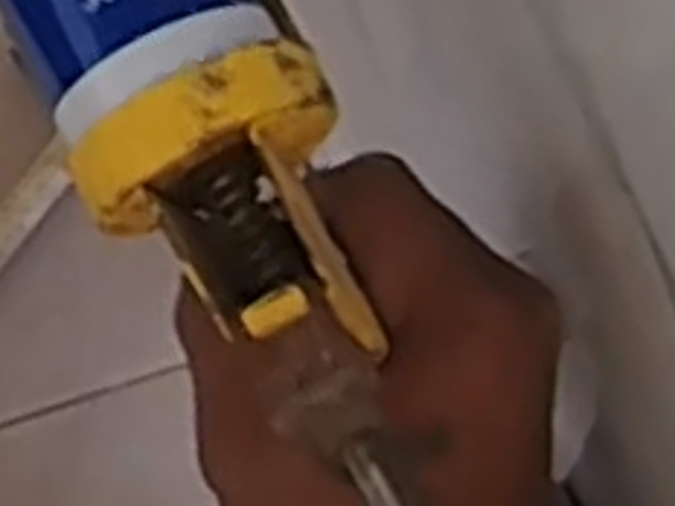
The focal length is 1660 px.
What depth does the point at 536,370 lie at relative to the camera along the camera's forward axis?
38.9 centimetres

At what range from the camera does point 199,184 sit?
32.7 cm

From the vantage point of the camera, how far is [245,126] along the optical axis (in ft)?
1.02

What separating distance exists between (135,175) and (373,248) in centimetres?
7.5

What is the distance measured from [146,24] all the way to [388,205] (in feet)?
0.27

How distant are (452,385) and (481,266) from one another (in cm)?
3.1

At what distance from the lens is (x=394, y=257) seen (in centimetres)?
36.8

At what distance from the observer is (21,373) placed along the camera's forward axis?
846 millimetres

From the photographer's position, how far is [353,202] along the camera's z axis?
37.3 cm

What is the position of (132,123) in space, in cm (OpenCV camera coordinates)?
(-3.9, -2.4, 31.1)

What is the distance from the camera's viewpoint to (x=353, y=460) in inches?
12.63

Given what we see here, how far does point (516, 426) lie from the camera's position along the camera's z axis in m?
0.38

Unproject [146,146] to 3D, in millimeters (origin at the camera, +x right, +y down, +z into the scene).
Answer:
(-36, -20, 309)

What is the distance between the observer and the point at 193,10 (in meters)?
0.32

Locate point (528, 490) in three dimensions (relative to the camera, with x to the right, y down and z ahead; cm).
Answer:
(4.5, 5.6, 39.4)
